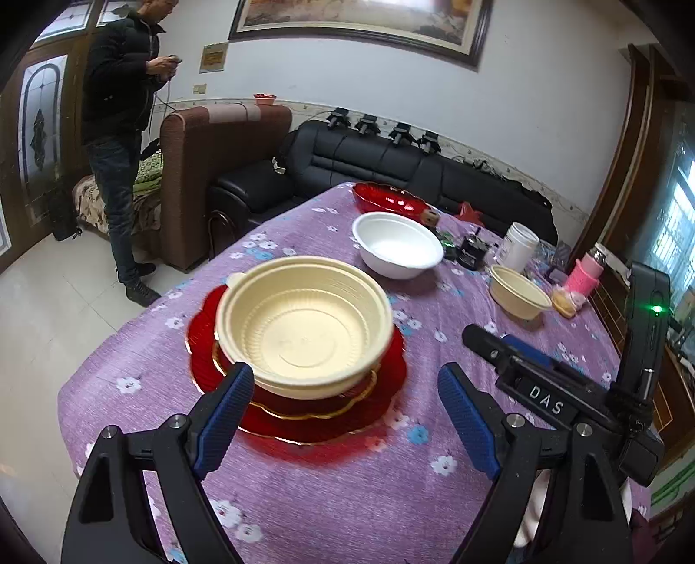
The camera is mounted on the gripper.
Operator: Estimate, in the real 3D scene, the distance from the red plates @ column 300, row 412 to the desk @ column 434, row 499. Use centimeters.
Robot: Roughly 14.3cm
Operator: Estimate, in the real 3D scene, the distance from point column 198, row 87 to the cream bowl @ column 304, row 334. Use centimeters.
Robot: Roughly 262.2cm
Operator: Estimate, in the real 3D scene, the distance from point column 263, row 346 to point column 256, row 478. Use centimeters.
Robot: Roughly 11.8cm
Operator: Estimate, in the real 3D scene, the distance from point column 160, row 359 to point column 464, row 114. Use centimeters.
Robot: Roughly 187.0cm
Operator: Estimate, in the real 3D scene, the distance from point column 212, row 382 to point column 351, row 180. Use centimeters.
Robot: Roughly 148.7cm
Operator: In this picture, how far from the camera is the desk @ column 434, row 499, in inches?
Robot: Roughly 6.7in
